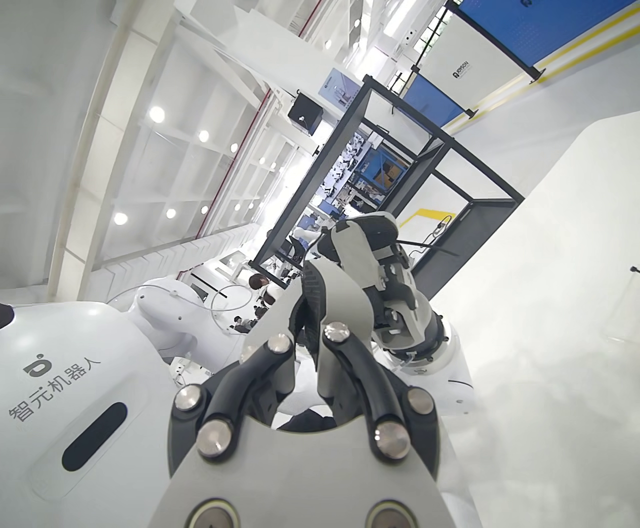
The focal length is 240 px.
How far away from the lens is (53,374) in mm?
197

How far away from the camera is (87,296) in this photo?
2783 millimetres

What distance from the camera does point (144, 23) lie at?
209.1 centimetres

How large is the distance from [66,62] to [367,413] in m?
3.369

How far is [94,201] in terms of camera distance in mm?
2370

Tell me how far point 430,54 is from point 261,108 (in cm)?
275.9

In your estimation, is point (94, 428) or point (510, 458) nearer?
point (94, 428)

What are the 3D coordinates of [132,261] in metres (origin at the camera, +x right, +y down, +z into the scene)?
(-2.552, 0.031, 3.295)

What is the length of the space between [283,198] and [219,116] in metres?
2.061

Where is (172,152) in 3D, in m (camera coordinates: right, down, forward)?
(-1.958, -1.465, 3.210)

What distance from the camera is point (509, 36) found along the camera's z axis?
2.027 m

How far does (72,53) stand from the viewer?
6.096 ft

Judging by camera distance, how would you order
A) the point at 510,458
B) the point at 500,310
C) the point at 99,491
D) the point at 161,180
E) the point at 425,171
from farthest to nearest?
the point at 161,180, the point at 425,171, the point at 500,310, the point at 510,458, the point at 99,491

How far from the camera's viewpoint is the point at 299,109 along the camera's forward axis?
3.188 meters

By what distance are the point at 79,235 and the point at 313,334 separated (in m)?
3.420

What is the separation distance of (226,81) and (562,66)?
12.836ft

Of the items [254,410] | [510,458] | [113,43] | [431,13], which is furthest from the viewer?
[431,13]

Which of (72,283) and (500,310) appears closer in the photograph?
(500,310)

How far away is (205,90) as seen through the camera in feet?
10.379

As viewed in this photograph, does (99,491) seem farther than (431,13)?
No

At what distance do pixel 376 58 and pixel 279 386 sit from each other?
19.910ft

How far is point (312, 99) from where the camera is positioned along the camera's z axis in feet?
10.733

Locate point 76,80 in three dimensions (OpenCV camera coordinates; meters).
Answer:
(-2.227, -1.676, 2.009)
